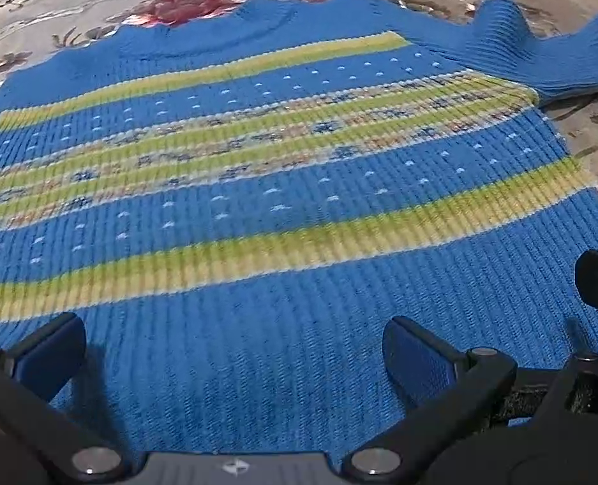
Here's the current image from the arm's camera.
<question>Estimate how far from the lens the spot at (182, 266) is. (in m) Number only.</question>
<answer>0.181</answer>
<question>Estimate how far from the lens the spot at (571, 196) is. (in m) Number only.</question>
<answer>0.203</answer>
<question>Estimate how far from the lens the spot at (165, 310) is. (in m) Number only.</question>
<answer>0.165</answer>
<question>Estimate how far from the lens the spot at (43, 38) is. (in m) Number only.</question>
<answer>0.369</answer>
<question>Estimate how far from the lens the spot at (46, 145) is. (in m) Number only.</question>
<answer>0.247</answer>
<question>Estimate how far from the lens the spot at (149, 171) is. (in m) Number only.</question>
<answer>0.228</answer>
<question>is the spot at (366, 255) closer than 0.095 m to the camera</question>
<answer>No</answer>
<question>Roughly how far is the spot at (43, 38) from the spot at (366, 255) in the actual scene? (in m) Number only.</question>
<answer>0.373</answer>
